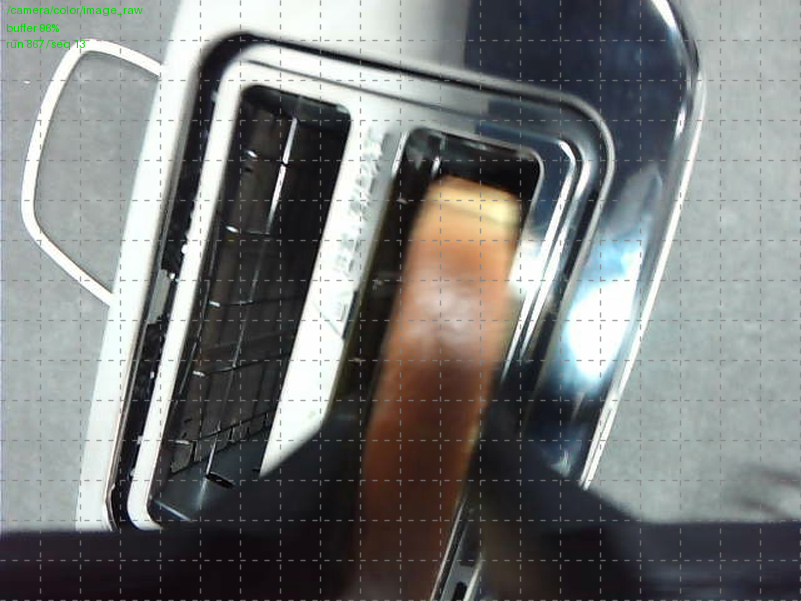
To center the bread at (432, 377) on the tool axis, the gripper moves four millimetres to the right and twenty-six millimetres up.
